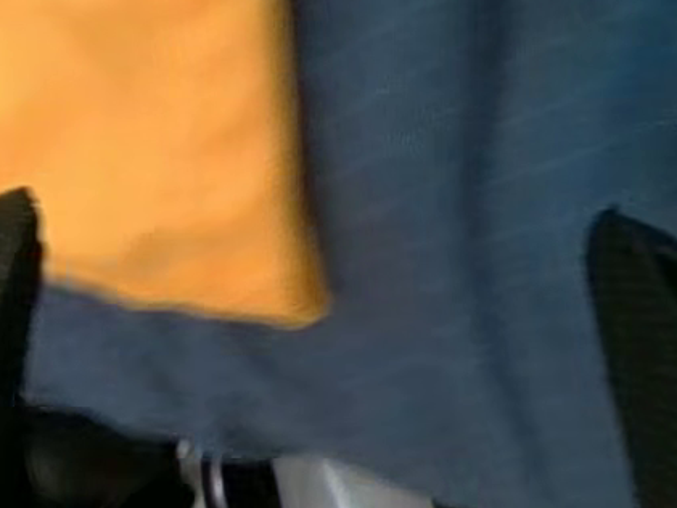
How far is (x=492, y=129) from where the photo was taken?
0.492ft

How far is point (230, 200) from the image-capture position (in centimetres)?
16.3

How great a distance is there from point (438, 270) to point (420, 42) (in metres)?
0.037

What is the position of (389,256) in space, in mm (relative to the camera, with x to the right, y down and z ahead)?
(8, 0, 165)

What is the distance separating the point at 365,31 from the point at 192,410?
107 mm

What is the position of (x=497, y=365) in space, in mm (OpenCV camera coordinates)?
(25, 18, 170)

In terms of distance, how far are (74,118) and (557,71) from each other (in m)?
0.078

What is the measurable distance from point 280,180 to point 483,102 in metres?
0.031

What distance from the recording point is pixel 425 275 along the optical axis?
16.5 centimetres

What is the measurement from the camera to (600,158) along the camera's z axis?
0.145m

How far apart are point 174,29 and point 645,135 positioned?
0.067m

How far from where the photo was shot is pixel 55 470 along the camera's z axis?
715mm

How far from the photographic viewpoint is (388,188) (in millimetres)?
158

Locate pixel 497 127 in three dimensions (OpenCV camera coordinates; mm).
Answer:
(22, -18, 149)

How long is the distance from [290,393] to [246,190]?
0.179ft

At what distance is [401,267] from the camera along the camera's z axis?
0.165 metres

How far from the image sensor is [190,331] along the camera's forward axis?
19.8 cm

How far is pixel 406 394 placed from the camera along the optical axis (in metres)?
0.186
